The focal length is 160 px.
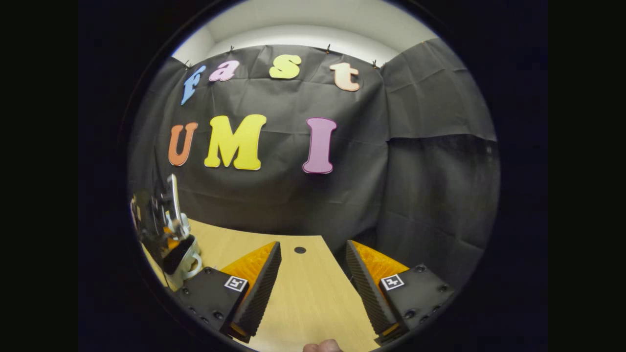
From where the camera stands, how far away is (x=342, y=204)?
841 mm

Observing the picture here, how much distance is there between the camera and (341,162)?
31.71 inches

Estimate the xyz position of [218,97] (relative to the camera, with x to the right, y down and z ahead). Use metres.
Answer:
(-0.512, -0.586, 0.627)

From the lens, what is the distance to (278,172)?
0.747m

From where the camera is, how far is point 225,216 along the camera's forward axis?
76.0cm

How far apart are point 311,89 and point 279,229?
34.19 inches

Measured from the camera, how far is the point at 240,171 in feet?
2.376

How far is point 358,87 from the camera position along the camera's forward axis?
753 millimetres

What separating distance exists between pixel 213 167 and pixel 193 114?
1.278ft

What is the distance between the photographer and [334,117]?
751 millimetres

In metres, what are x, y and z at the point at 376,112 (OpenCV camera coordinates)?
(0.390, -0.534, 0.805)

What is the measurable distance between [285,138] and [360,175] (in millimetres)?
450

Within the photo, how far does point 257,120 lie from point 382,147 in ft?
2.300

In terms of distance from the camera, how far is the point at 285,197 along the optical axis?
78.0cm

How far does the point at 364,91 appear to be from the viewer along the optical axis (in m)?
0.754

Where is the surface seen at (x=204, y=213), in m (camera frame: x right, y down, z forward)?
(-0.588, 0.139, 0.730)

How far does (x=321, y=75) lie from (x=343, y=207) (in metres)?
0.886

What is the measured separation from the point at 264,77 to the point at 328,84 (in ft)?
1.212
